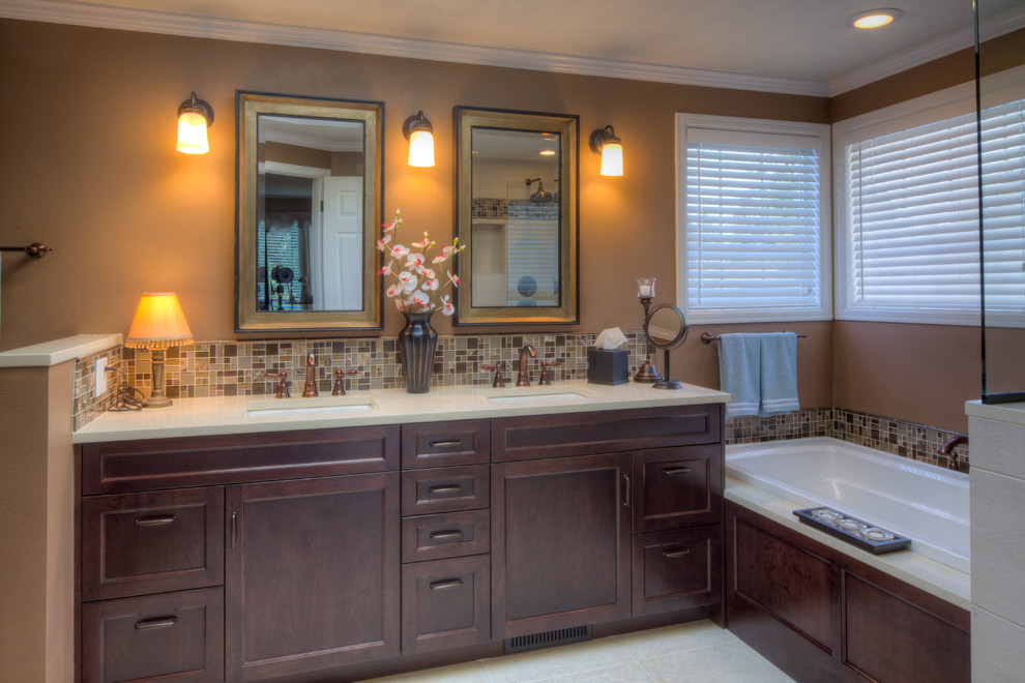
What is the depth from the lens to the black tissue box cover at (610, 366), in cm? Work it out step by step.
Edges: (587, 368), (628, 368)
Physical size across the view ≈ 18.7 cm
Size in pixels = 628 − 587 = 41 px
Focal length ≈ 650 px
Depth = focal length × physical size ÷ size in pixels = 650 × 18.7 ÷ 41 = 296.5 cm
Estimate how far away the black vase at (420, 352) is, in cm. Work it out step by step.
Edges: (417, 312), (417, 393)
Physical size across the view ≈ 33.4 cm
Size in pixels = 393 − 312 = 81 px
Depth = focal length × physical size ÷ size in pixels = 650 × 33.4 ÷ 81 = 268.0 cm
